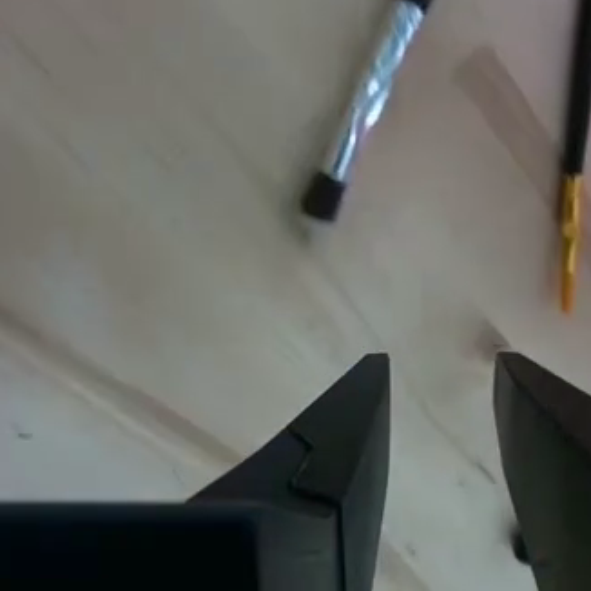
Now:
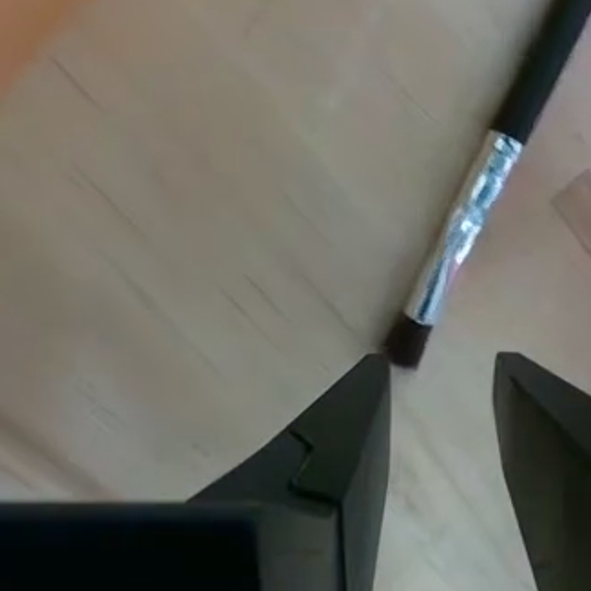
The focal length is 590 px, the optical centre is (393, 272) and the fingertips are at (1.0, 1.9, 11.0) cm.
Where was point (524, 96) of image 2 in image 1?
out of view
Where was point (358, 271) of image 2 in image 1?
[276, 128]
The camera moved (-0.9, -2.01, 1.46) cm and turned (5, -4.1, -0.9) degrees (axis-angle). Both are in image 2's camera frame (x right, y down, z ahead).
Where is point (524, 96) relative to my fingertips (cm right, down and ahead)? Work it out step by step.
Match in image 1: out of view, so can't triangulate
Estimated depth ≈ 11.6 cm
Right of the camera = (x - centre x) · depth / focal length = (524 - 393) · 11.6 / 590 = 2.6 cm
Down from the camera = (y - centre y) · depth / focal length = (96 - 272) · 11.6 / 590 = -3.5 cm
From the fingertips = (right, down, depth) - fingertips = (2.6, -3.5, 11.6) - (1.0, 1.9, 11.0) = (1.6, -5.4, 0.6) cm
Would closing now pinch that exact spot? no
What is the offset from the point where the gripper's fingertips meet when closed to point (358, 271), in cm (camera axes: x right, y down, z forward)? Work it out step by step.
Match in image 1: (276, 128)
Lens distortion: small
With the camera's turn undone = (276, 128) rotated by (-5, 4.1, 0.9) degrees = (323, 181)
Parallax in y = 181 - 271 = -90 px
Pixels from centre = 181 - 272 = -91 px
Depth = (focal length · move down - pixels from centre · move ahead) / parallax = (590 · (-2.01) - (-91) · 1.46) / (-90) = (-1185.9 - (-132.86)) / (-90) = -1053.04 / (-90) = 11.7 cm
Right of the camera = (x - centre x) · depth / focal length = (358 - 393) · 11.7 / 590 = -0.7 cm
Down from the camera = (y - centre y) · depth / focal length = (271 - 272) · 11.7 / 590 = 0.0 cm
From the fingertips = (right, down, depth) - fingertips = (-0.7, 0.0, 11.7) - (1.0, 1.9, 11.0) = (-1.7, -1.9, 0.7) cm
Would closing now pinch that exact spot? maybe
